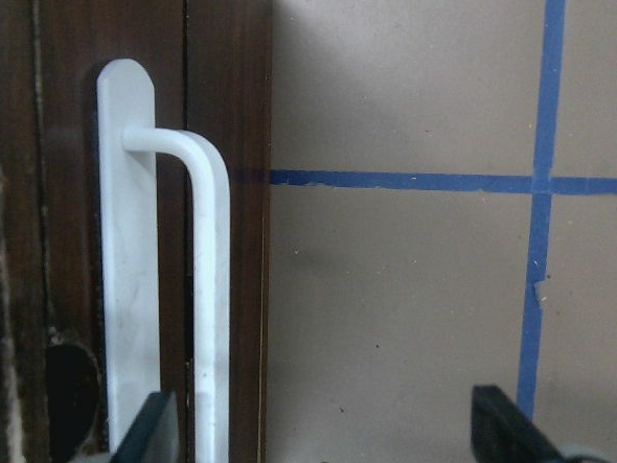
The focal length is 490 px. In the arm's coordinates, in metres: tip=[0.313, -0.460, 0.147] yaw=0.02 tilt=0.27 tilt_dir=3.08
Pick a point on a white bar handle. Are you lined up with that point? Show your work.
White bar handle: pixel (130, 138)
Where the gripper would land: (370, 295)
Error right in the image ≈ -0.053 m
Error up in the image ≈ 0.086 m
Image right, in the arm's axes = (cos(yaw), sin(yaw)) = (cos(0.02), sin(0.02)) = (1.000, 0.020)
Image up, in the arm's axes = (-sin(yaw), cos(yaw)) = (-0.020, 1.000)
Move = error right · image right + error up · image up = -0.053 · (1.000, 0.020) + 0.086 · (-0.020, 1.000) = (-0.055, 0.085) m
Target = tip + move = (0.313, -0.460) + (-0.055, 0.085) = (0.258, -0.375) m
Distance to move = √((-0.055)² + 0.085²) = 0.101 m
Lined up (within 0.02 m)? 0.101 ≥ 0.02, so no
